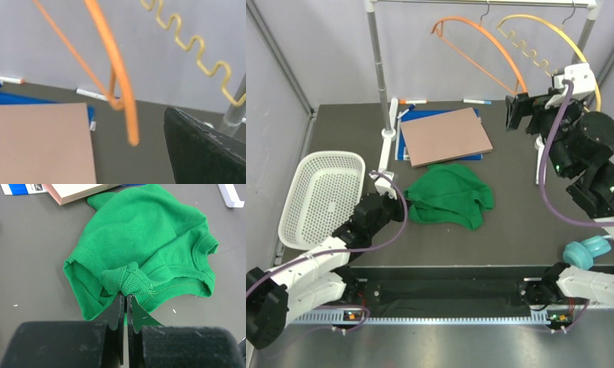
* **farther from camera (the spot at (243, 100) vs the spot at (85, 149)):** the spot at (85, 149)
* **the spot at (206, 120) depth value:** 32.0 inches
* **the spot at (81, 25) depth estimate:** 26.5 inches
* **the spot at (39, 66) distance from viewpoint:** 30.6 inches
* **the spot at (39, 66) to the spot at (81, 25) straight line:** 7.3 inches
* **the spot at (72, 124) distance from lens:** 28.3 inches
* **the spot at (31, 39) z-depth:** 28.1 inches
